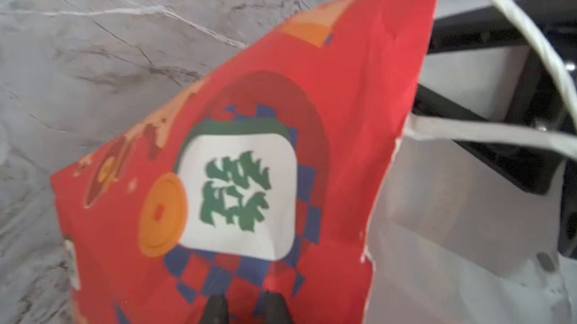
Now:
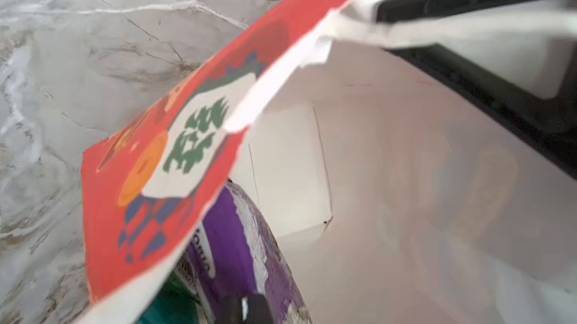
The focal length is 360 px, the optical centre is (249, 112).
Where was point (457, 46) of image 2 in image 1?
moved
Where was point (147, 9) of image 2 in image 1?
[115, 13]
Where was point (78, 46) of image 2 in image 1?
[44, 48]
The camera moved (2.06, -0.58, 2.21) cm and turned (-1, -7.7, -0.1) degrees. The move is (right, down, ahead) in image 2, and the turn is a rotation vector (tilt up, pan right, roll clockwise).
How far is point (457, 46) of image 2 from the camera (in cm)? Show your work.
In image 1: it moved, so can't triangulate
Depth by eye ≈ 13.0 cm
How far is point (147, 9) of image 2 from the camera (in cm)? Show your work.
In image 1: (115, 13)
Lens distortion: small, but non-square pixels can throw off triangulation
Depth by eye ≈ 45.9 cm
